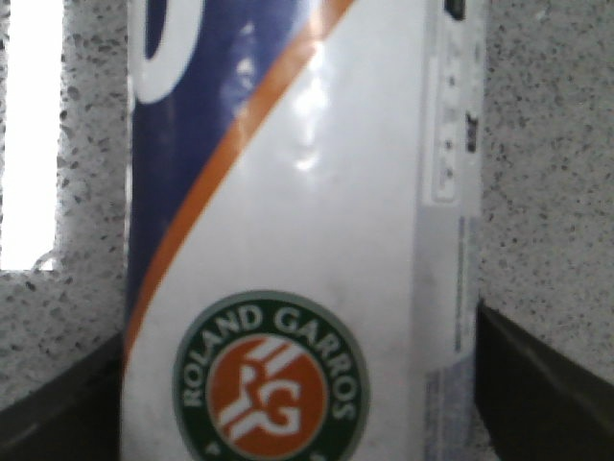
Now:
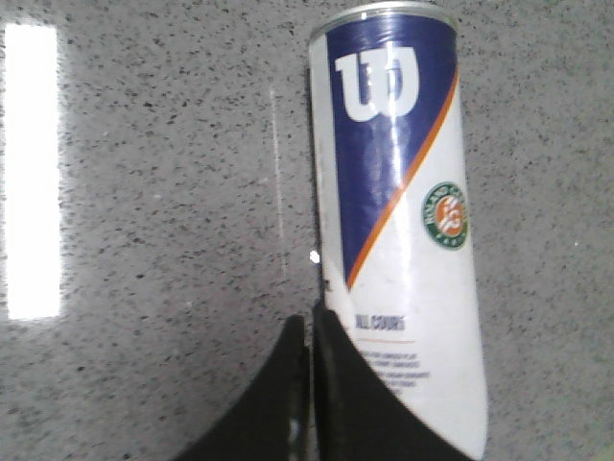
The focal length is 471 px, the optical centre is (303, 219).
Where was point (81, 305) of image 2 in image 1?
out of view
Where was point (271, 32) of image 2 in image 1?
out of view
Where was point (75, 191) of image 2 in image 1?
out of view
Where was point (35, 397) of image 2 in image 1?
out of view
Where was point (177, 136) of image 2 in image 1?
out of view
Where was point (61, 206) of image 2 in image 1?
out of view
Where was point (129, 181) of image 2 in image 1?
out of view
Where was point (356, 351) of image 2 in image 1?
on the gripper
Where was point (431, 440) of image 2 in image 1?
on the gripper
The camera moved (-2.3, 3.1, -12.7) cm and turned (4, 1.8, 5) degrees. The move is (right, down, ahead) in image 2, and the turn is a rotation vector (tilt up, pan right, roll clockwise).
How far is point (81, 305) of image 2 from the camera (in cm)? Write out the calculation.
Match in image 1: out of view, so can't triangulate
Depth by eye ≈ 22.2 cm
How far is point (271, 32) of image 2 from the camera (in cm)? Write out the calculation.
Match in image 1: out of view, so can't triangulate
Depth by eye ≈ 26.0 cm
